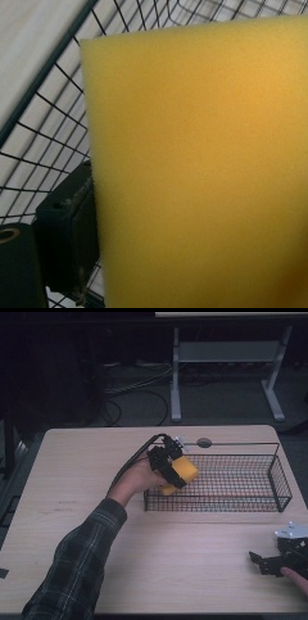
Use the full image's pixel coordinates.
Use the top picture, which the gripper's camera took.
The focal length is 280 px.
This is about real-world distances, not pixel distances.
Please compute the straight-line distance between the point at (45, 152) and the point at (20, 33). A rough figure will do.
9 centimeters

camera to the point at (45, 152) distance pls
A rough figure will do.
18 centimeters

From the camera, how far is the point at (166, 20)? A rough figure will do.
19 centimeters

How far away does the point at (0, 30) sit from the point where this was shot? A rough figure will do.
20 centimeters

Tell me the distance between the camera and the point at (14, 73). A rough figure will do.
20 centimeters

What is the Euclidean distance between the point at (66, 28) and the point at (14, 73)? A rough figure will do.
5 centimeters

What's the distance between the point at (0, 30) and the point at (66, 101)? A rough figure will do.
7 centimeters

